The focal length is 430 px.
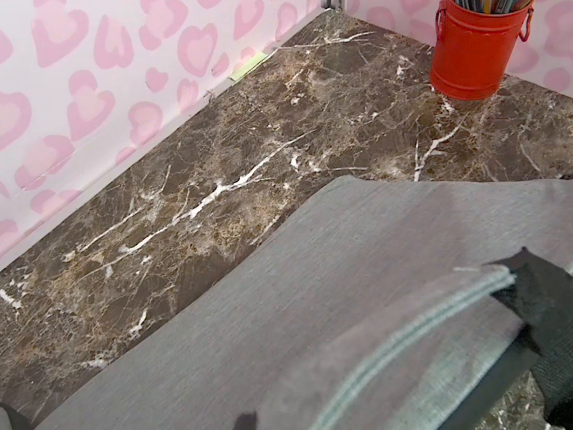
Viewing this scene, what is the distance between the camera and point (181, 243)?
1.563ft

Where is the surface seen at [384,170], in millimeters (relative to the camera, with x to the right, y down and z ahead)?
(116, -50, 520)

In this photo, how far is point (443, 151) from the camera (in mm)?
529

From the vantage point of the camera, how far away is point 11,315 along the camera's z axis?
1.446 feet

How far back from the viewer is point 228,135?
569mm

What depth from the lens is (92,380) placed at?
1.281 ft

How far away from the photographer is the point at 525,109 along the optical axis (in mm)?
562

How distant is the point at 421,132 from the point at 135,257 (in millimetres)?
375

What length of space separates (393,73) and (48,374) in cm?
54.8

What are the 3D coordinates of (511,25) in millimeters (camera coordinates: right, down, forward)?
(256, -205, 498)

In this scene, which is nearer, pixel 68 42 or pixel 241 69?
pixel 68 42

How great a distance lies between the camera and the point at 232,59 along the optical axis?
2.146ft

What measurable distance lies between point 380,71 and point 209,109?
25.2cm

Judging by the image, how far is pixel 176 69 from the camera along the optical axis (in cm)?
58.1

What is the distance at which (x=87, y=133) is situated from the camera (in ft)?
1.71

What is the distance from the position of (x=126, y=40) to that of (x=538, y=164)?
1.661 feet

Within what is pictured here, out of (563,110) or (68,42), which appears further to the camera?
(563,110)

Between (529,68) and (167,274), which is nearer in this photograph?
(167,274)

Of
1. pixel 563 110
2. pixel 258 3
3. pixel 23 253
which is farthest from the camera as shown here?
pixel 258 3

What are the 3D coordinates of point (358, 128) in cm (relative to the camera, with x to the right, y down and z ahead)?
(9.1, -10.6, 56.1)

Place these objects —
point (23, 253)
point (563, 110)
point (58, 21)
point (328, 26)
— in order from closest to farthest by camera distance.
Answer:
point (58, 21)
point (23, 253)
point (563, 110)
point (328, 26)

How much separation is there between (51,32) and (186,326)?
1.047 ft

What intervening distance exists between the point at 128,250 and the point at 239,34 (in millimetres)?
355
